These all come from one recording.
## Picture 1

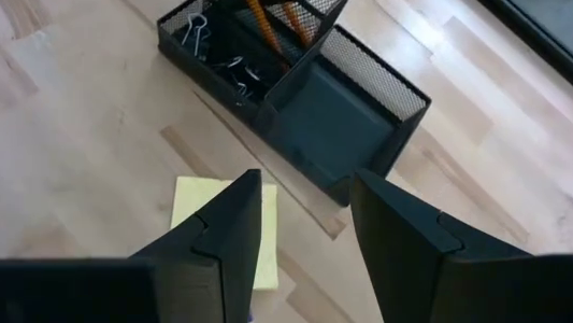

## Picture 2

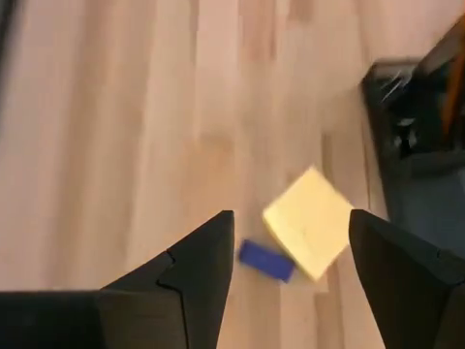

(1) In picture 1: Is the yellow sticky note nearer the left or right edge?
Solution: Left
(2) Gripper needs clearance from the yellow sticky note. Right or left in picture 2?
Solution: Left
